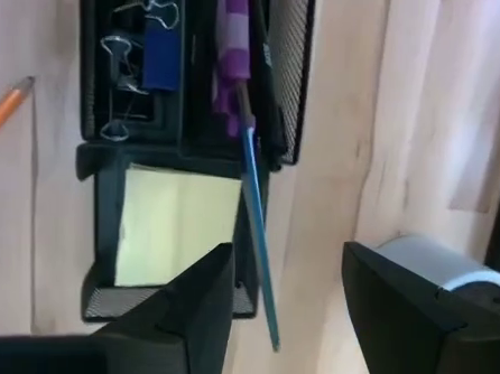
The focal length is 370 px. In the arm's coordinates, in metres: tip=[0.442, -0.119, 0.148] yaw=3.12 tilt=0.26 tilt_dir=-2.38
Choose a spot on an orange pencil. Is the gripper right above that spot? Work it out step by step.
Orange pencil: at (12, 100)
Where the gripper would land: (239, 190)
Gap right in the picture: about -0.136 m
Gap up in the picture: about 0.058 m
Picture right, in the arm's axes = (cos(yaw), sin(yaw)) = (cos(3.12), sin(3.12)) = (-1.000, 0.022)
Picture up, in the arm's axes = (-sin(yaw), cos(yaw)) = (-0.022, -1.000)
Move = gap right * picture right + gap up * picture up = -0.136 * (-1.000, 0.022) + 0.058 * (-0.022, -1.000) = (0.135, -0.061) m
New position = tip + move = (0.442, -0.119) + (0.135, -0.061) = (0.577, -0.180) m
Length of the move = sqrt(0.135^2 + (-0.061)^2) = 0.148 m
Lined up (within 0.02 m)? 0.148 >= 0.02, so no
